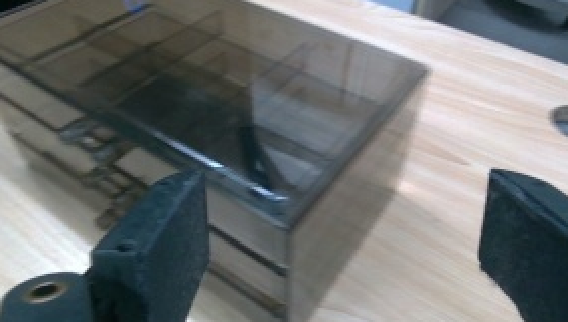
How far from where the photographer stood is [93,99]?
21.5 cm

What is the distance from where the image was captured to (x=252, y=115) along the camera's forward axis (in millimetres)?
250

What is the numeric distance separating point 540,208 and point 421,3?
1476 millimetres

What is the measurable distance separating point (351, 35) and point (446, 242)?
0.833ft

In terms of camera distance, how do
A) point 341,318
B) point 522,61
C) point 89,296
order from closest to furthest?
point 89,296 < point 341,318 < point 522,61

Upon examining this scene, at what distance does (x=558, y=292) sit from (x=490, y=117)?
1.042 feet

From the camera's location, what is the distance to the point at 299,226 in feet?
0.532

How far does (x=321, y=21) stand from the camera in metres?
0.468

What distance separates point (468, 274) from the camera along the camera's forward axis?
0.257m

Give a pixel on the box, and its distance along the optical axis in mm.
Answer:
[186, 79], 277 mm

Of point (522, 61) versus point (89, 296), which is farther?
point (522, 61)

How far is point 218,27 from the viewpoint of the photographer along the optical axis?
30.6cm

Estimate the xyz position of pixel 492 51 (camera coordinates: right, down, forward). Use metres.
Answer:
(0.208, -0.109, 0.426)

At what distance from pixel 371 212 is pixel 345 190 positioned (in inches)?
2.95

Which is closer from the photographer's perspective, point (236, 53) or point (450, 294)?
point (450, 294)

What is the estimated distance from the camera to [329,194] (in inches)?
6.91

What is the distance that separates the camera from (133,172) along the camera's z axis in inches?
8.43

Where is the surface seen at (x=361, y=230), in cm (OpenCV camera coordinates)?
(4.7, 4.2, 26.1)
